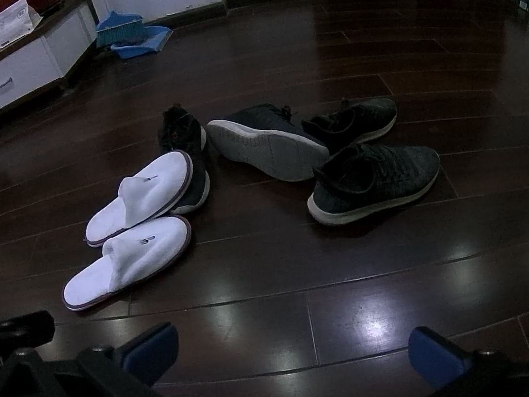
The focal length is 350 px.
The dark sneaker at pixel (364, 179): how wide, in centimetres?
Answer: About 11.0 cm
Between the drawer at pixel (27, 69) and the dark sneaker at pixel (364, 179), which is at greater depth?
Answer: The drawer
Not the pixel distance, the real one: how far is the black shoe at pixel (181, 132) from the dark sneaker at pixel (364, 179), in centimetres?
Answer: About 37.9 cm
